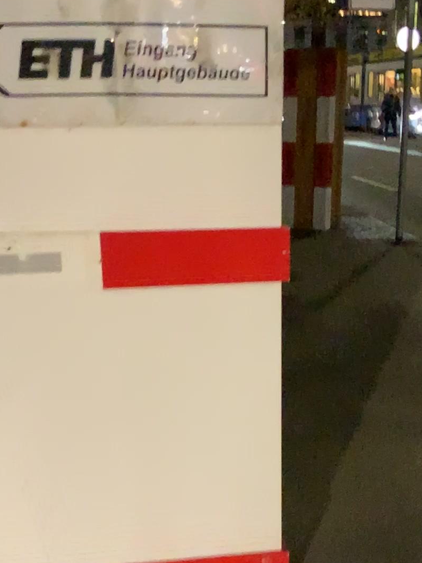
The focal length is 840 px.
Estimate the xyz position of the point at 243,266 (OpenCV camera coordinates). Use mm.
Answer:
(87, -41, 2252)

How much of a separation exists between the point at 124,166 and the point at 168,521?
1.00 metres

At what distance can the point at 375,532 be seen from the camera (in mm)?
2814

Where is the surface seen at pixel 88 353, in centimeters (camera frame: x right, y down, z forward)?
(-32, 19, 224)

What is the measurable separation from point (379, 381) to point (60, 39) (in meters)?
2.80

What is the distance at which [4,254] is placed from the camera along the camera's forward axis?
2157 mm

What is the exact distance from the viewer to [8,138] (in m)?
2.10

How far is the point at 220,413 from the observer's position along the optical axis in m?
2.32

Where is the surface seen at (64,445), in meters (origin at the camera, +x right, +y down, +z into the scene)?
(-0.39, 0.44, 2.28)

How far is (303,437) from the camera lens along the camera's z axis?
3629 mm

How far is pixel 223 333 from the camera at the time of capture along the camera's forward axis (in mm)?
2277

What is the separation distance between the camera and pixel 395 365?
4.54 m

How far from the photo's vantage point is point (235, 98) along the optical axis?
2160 millimetres

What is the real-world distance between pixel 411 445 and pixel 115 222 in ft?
6.41

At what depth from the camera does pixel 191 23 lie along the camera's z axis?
2097 mm
